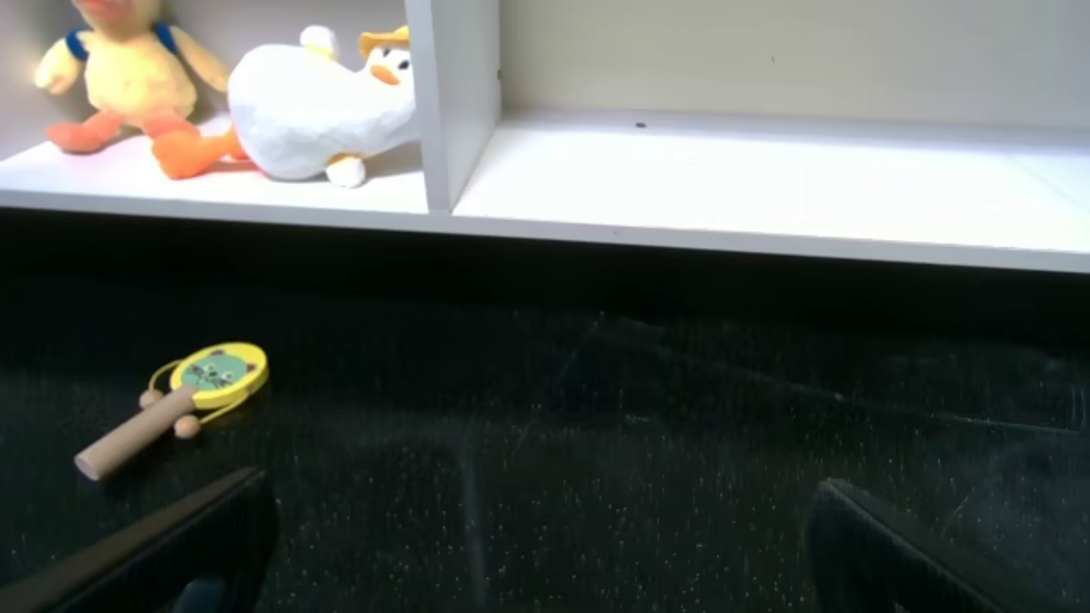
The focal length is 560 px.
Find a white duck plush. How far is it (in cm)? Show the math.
Position in the image: (324, 116)
Edges: (286, 46), (286, 179)
Size in the image = 179 - 46 = 133 px
Actual size ≈ 7.5 cm
Distance = focal length * actual size / size in the image = 560 * 7.5 / 133 = 31.6 cm
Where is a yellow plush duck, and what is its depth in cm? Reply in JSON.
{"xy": [130, 50], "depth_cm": 37.4}
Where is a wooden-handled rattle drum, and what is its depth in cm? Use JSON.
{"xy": [217, 377], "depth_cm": 31.6}
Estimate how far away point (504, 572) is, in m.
0.24
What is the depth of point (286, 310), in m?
0.39
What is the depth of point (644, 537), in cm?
25.2
